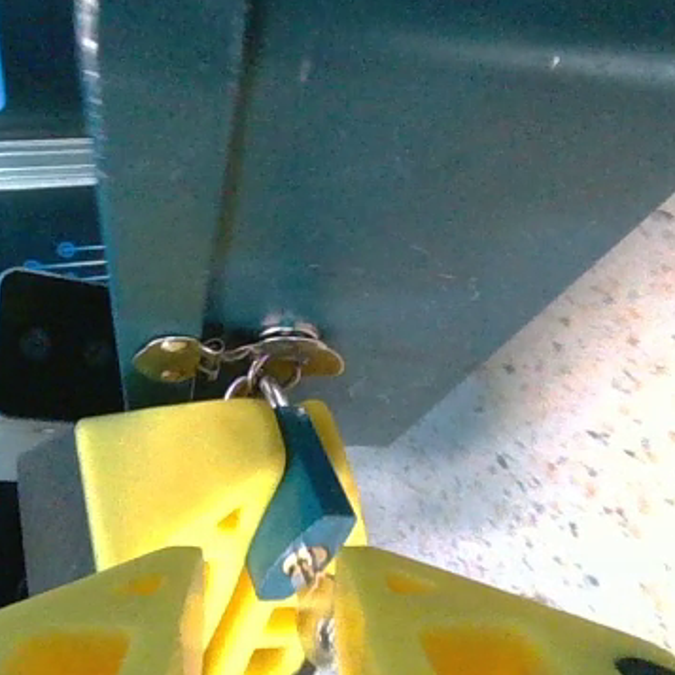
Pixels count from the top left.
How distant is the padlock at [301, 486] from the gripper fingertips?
29 mm
